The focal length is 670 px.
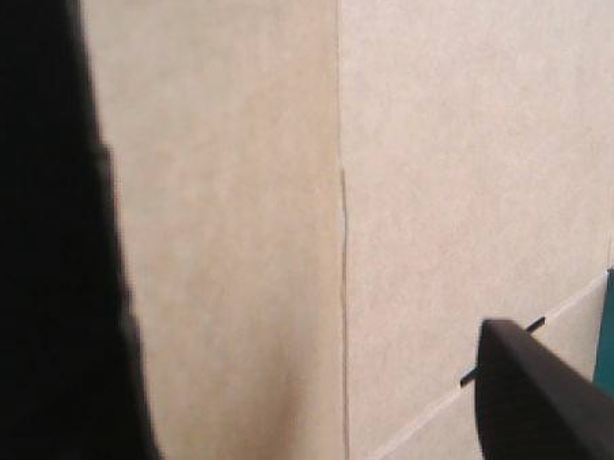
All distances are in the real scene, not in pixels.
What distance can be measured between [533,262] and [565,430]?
0.193 metres

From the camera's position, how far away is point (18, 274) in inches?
4.52

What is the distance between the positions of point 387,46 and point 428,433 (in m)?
0.134

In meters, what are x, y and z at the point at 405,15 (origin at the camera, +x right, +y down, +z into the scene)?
(0.026, -0.057, 0.175)

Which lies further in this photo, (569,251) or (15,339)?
(569,251)

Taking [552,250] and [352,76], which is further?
[552,250]

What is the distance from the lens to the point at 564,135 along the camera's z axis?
263 mm

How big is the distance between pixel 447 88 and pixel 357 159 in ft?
0.143

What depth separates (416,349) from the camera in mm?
216

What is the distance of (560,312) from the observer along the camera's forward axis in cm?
29.8

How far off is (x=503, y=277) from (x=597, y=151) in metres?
0.084

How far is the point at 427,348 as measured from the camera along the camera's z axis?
22.1 centimetres

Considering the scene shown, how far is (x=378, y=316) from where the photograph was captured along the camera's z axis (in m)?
0.197

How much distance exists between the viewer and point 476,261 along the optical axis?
0.766ft

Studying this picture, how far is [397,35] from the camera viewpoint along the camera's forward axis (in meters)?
0.175

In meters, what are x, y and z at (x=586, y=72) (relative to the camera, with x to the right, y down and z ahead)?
(0.111, -0.063, 0.266)

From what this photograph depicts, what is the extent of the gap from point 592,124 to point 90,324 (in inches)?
9.10

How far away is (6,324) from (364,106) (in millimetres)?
99

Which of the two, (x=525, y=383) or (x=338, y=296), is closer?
(x=525, y=383)

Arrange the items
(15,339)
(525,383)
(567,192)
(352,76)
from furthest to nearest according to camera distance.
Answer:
(567,192) > (352,76) > (15,339) > (525,383)

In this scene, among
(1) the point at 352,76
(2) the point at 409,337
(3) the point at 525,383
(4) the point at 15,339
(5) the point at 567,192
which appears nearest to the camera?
(3) the point at 525,383

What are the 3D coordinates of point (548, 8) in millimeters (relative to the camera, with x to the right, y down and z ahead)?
(84, -77, 231)

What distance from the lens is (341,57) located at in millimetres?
160
